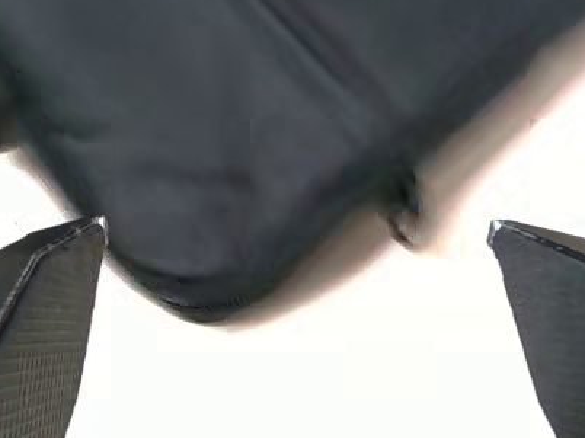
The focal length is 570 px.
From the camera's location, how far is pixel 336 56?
0.186m

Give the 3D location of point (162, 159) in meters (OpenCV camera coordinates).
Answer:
(-0.046, -0.021, 0.199)

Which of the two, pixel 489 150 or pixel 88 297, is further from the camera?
pixel 489 150

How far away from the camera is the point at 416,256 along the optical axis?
17.9 centimetres

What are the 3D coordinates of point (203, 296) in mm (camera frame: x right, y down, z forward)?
(-30, 26, 192)

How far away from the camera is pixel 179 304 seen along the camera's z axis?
196 mm

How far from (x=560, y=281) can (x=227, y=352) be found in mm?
125

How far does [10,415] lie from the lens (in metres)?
0.063

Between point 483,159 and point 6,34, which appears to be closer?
point 483,159

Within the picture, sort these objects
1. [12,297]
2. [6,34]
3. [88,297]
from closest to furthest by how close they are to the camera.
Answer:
1. [12,297]
2. [88,297]
3. [6,34]

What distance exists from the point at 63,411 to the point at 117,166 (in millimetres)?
139

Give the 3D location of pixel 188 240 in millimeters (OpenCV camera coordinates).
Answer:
(-36, 7, 194)

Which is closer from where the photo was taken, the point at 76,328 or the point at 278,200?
the point at 76,328

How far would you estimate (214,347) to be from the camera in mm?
191

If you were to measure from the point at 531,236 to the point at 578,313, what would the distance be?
0.016 metres

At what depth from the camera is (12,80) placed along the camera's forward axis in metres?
0.236

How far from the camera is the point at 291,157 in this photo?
0.609 feet

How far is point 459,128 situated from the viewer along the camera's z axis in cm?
17.8

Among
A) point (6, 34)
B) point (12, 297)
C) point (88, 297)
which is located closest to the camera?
point (12, 297)

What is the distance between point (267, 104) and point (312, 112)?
0.055ft

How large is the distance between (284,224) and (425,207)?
0.146ft

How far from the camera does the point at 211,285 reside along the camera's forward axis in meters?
0.191
